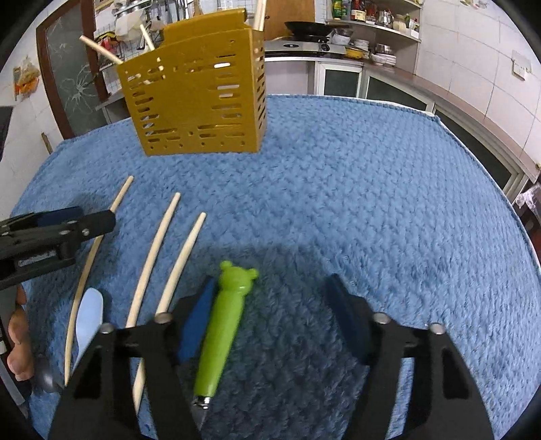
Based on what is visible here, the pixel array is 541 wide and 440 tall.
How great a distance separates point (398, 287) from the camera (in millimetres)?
114

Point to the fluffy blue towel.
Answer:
[372,202]

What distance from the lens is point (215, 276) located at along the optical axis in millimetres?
126

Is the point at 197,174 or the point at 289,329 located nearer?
the point at 289,329

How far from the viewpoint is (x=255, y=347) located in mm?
98

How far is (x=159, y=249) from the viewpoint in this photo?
13.8 cm

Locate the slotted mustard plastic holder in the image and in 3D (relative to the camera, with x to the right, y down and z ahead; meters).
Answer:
[196,98], at (-0.072, -0.119, 0.166)

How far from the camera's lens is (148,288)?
0.390 ft

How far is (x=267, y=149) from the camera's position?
0.214 meters

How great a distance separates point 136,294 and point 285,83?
3.933ft

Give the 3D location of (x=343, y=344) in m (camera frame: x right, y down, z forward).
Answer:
(0.040, 0.068, 0.097)

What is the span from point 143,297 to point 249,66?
0.645 feet

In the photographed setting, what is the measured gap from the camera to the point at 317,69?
88.6 centimetres

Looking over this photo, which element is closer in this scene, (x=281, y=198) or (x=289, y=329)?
(x=289, y=329)

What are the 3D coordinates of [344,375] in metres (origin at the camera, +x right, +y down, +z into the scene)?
(0.039, 0.083, 0.085)

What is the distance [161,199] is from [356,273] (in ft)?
0.560

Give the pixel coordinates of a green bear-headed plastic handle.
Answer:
(222, 325)

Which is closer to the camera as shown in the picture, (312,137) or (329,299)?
(329,299)

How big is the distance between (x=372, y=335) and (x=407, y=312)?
0.060 m

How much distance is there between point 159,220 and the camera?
0.155m
